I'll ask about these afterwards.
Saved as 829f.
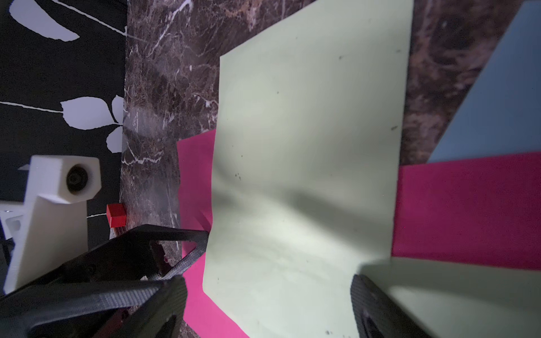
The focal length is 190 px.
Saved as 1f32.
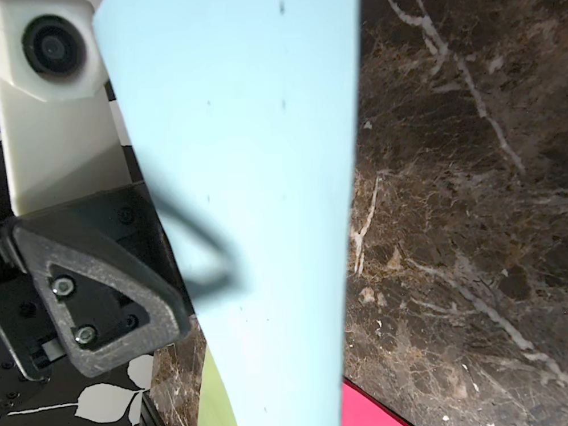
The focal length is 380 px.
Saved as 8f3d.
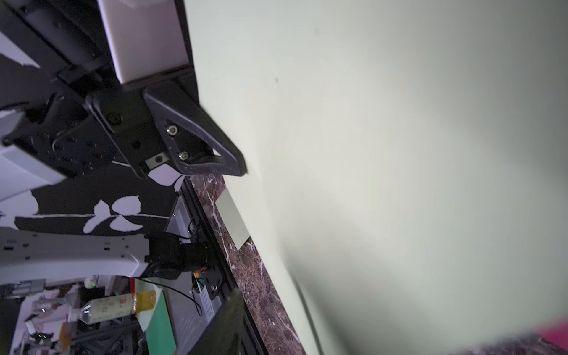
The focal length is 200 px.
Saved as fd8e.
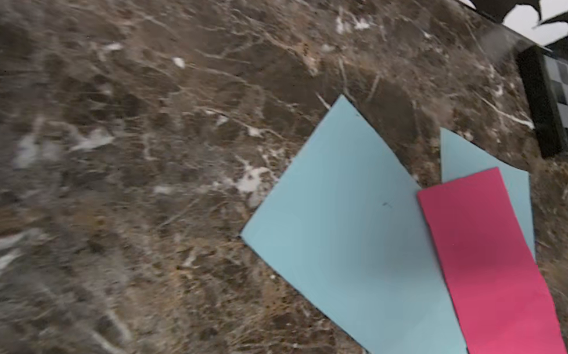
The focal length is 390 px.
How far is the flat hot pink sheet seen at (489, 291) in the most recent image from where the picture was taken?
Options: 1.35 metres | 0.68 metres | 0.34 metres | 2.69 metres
0.34 metres

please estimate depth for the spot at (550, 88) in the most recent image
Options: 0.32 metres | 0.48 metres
0.48 metres

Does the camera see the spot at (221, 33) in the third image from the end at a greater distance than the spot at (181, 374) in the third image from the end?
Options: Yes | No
No

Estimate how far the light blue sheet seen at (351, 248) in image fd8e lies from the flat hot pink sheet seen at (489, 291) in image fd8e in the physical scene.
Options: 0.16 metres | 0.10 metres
0.16 metres

